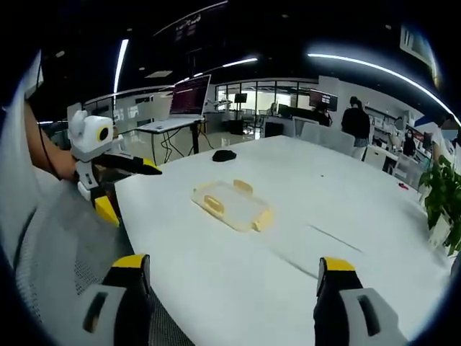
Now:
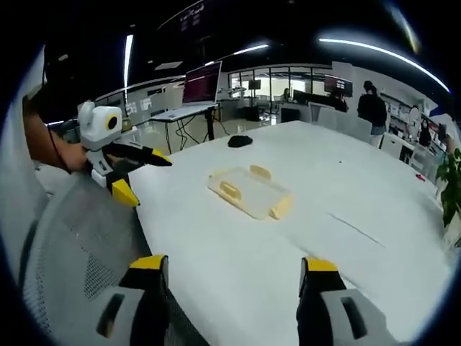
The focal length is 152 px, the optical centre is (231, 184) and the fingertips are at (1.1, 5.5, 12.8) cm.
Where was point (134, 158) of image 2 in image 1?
[124, 169]
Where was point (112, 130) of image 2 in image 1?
[103, 141]
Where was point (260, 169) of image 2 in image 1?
[243, 184]
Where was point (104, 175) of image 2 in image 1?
[89, 189]
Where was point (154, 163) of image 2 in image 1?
[144, 173]
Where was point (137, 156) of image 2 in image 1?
[127, 166]
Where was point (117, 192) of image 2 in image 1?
[100, 208]
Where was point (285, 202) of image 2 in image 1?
[267, 215]
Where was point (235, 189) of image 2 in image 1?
[218, 202]
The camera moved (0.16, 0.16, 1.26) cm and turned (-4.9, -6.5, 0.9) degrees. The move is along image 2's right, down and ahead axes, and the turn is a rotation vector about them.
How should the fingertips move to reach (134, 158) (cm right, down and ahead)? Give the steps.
In image 1: (124, 169)
Lens distortion: too large to triangulate
Estimated depth ≈ 23.8 cm
Right of the camera ≈ -18.1 cm
Down from the camera ≈ -4.7 cm
From the fingertips = (right, down, depth) − fingertips = (-18.1, -4.7, 23.8) − (1.1, 5.5, 12.8) = (-19.2, -10.2, 11.0) cm
Between the fingers? no
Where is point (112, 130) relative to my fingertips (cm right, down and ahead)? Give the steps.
In image 1: (103, 141)
Lens distortion: too large to triangulate
Estimated depth ≈ 18.8 cm
Right of the camera ≈ -20.3 cm
Down from the camera ≈ -9.2 cm
From the fingertips = (right, down, depth) − fingertips = (-20.3, -9.2, 18.8) − (1.1, 5.5, 12.8) = (-21.4, -14.7, 6.0) cm
Between the fingers? no
